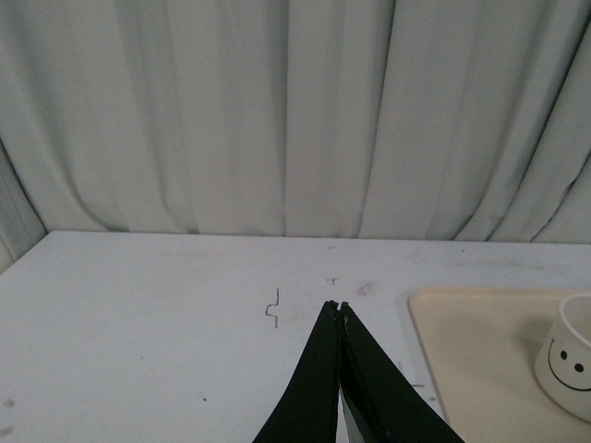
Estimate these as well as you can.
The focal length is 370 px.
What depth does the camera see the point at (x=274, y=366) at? About 0.391 metres
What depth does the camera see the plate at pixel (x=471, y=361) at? About 0.400 metres
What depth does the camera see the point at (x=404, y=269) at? About 0.540 metres
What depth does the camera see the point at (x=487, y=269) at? About 0.549 metres
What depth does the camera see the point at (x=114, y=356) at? About 0.399 metres
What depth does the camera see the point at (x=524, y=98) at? About 0.465 metres
